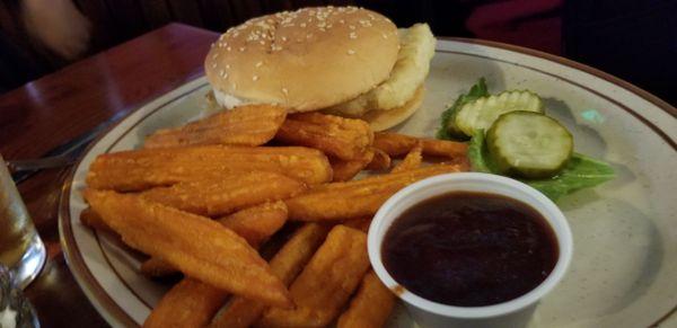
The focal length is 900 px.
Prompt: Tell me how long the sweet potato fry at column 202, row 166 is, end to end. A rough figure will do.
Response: Probably 4 inches.

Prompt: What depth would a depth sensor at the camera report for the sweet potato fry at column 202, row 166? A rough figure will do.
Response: Roughly 16 inches.

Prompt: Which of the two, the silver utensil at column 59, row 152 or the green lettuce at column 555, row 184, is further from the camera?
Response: The silver utensil is more distant.

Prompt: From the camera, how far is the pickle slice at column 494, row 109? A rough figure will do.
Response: Estimated at 18 inches.

